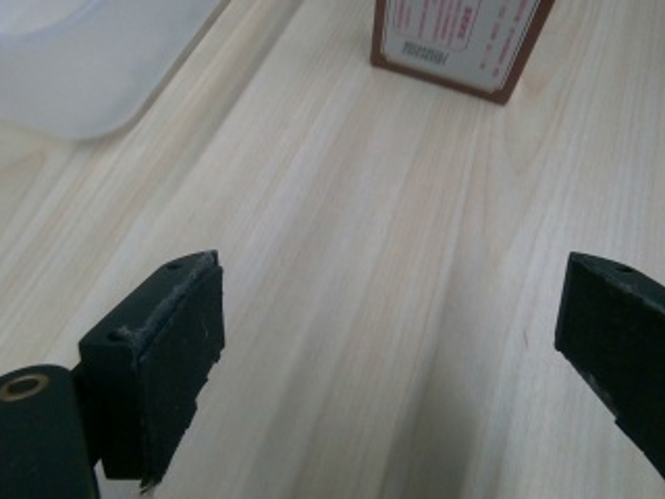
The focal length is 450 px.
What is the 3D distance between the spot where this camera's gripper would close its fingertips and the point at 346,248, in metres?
0.042

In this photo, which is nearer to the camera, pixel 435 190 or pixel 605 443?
pixel 605 443

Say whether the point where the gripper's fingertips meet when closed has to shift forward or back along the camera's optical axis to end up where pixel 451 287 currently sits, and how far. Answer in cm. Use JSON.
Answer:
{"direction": "forward", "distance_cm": 3.3}

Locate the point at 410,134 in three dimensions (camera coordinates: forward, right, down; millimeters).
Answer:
(173, 30, -45)

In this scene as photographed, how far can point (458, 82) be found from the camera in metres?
0.179

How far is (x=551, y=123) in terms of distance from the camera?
0.175m

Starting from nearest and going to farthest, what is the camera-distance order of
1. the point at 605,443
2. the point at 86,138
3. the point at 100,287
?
the point at 605,443 < the point at 100,287 < the point at 86,138

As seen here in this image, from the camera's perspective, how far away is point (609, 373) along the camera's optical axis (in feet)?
0.219

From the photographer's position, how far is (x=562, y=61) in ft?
0.622

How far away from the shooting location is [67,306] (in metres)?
0.146

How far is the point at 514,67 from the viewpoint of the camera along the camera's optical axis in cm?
16.4

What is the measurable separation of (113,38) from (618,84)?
214 mm

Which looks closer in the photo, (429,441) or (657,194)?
(429,441)

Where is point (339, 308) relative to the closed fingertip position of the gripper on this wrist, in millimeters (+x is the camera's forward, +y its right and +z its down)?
(31, -12, 11)

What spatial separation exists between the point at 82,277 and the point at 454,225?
0.125 meters

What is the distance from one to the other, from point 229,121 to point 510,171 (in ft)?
0.356

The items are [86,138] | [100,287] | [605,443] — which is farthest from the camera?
[86,138]

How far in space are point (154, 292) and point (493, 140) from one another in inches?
5.52

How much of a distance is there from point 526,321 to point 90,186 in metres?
0.157

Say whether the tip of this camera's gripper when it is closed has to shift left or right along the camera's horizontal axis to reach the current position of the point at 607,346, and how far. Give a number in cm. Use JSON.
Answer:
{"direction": "right", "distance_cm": 2.7}

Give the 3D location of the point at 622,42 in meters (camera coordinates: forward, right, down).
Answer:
(0.194, 0.129, -0.092)

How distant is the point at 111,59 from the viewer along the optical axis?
18.9 centimetres

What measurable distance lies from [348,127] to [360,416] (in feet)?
0.347

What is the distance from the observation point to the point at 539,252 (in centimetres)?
15.1

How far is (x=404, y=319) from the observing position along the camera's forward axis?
0.142 meters

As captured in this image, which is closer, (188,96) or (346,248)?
(346,248)

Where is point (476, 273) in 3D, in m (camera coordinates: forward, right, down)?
(0.148, 0.048, 0.008)
